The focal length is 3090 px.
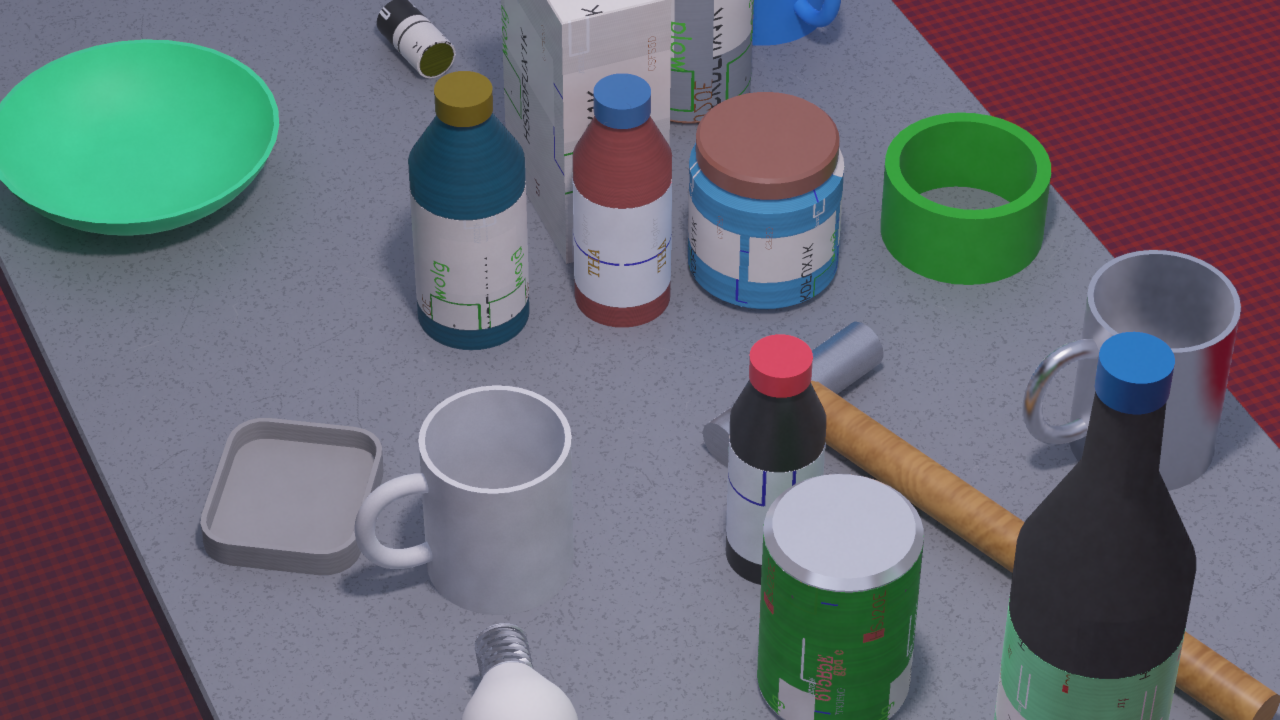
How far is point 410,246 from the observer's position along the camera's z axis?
1730mm

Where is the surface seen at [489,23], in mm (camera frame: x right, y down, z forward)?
(-91, -204, 1878)

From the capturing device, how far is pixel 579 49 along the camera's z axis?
1619 millimetres

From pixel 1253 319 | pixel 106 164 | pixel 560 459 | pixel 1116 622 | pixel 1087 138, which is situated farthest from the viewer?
pixel 1087 138

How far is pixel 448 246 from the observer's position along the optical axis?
1.619 meters

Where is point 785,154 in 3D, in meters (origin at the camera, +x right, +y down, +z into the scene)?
(0.077, -0.109, 1.642)

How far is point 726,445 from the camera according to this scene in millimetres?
1594

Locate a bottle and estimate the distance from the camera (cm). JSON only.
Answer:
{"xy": [1103, 563], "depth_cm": 127.1}

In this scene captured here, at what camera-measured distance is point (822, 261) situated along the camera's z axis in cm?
167.9

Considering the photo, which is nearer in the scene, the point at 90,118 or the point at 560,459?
the point at 560,459

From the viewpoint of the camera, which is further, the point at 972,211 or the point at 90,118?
the point at 90,118

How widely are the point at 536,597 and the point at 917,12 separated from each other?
1611 millimetres

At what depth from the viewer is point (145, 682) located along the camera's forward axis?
2.412 meters

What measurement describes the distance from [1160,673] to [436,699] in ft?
1.199

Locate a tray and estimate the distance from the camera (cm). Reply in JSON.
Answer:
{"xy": [290, 496], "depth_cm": 158.4}

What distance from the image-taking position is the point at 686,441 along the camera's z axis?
1.618 m

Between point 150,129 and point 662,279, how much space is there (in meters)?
0.334

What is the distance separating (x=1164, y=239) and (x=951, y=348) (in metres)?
1.170

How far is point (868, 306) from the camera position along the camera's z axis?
1.695 m
